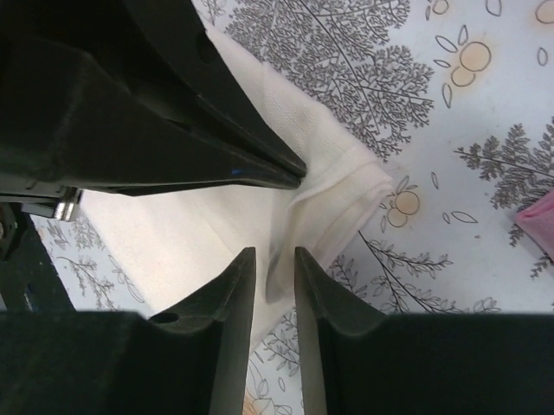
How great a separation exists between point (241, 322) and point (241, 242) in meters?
0.10

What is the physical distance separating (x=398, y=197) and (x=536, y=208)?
0.156ft

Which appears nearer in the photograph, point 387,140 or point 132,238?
point 387,140

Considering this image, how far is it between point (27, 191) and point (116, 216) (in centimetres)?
15.1

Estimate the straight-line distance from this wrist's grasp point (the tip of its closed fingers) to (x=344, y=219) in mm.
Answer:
36

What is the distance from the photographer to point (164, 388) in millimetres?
43

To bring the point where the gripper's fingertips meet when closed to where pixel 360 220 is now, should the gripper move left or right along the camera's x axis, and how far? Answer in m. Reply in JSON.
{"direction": "right", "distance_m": 0.039}

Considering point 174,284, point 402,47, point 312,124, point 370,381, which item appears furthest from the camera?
point 174,284

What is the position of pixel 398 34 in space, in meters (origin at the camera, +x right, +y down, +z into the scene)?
(0.050, -0.073, 0.139)

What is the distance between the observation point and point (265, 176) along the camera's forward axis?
0.433 ft

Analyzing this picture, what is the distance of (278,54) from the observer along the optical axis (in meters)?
0.17

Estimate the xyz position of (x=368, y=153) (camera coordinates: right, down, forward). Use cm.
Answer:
(3.9, -2.5, 14.7)

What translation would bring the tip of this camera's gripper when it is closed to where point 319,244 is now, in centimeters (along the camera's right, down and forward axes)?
(2.2, -0.3, 1.3)

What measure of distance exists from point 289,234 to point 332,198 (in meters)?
0.03

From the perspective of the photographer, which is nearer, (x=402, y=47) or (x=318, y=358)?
(x=318, y=358)

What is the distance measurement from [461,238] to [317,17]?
11.7 centimetres

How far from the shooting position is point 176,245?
217 millimetres

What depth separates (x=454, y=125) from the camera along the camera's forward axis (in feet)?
0.43

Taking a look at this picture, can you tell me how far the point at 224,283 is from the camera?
0.10 metres

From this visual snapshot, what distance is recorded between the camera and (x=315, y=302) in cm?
8.7

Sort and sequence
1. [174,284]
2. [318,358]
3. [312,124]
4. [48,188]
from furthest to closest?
[174,284]
[312,124]
[48,188]
[318,358]

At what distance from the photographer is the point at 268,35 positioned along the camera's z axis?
0.17m

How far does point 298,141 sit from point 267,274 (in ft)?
0.23

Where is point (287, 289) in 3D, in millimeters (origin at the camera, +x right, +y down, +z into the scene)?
(5, 40, 174)

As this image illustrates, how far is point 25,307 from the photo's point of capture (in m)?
0.35

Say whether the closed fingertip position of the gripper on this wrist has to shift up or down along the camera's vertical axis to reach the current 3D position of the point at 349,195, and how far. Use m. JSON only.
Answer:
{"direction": "up", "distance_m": 0.026}
